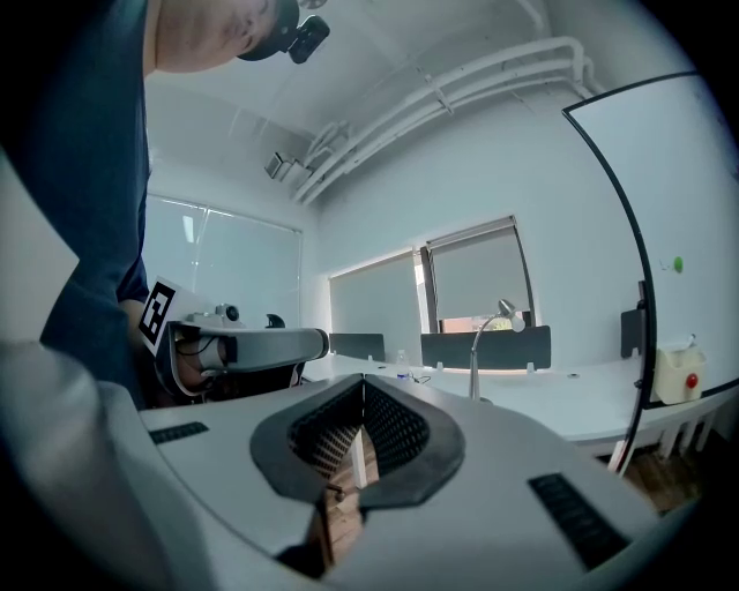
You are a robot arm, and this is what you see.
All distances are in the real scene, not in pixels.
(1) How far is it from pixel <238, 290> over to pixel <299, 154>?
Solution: Straight line: 2.10 meters.
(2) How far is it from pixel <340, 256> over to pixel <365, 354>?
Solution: Straight line: 1.13 meters.
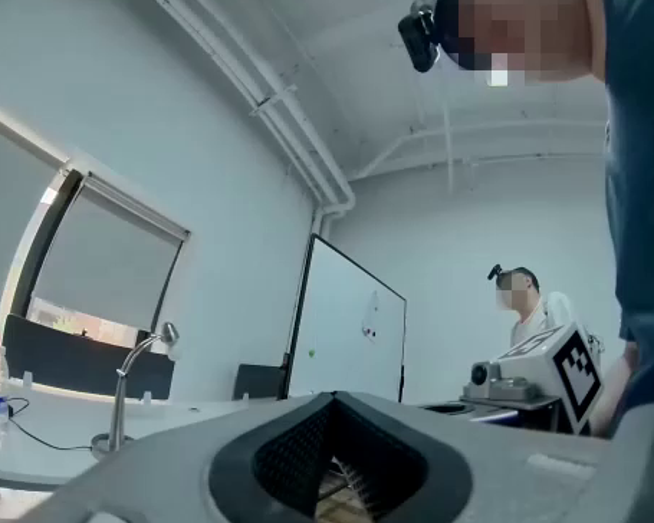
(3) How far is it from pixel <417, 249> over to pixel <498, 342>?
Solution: Straight line: 1.14 meters.
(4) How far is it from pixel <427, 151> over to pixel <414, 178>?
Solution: Straight line: 0.36 meters.
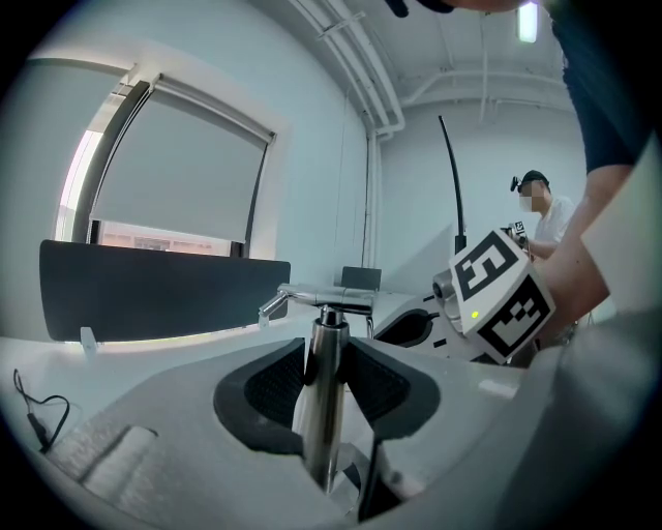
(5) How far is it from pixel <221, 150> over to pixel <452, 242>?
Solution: Straight line: 1.98 meters.
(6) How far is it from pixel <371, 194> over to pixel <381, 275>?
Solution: Straight line: 0.90 meters.
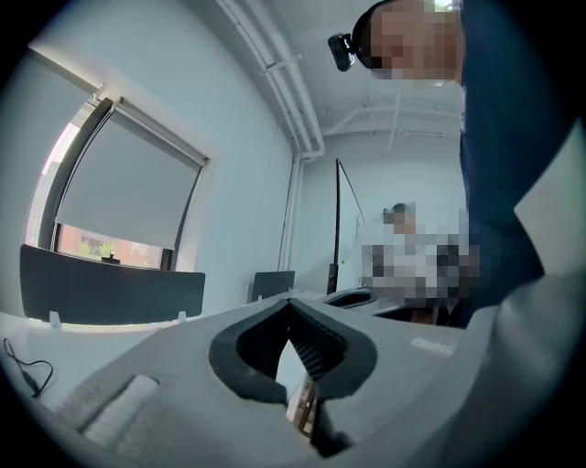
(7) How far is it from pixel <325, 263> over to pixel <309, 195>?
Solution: Straight line: 1.00 meters.
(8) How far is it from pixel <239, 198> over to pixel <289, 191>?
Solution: Straight line: 0.97 meters.
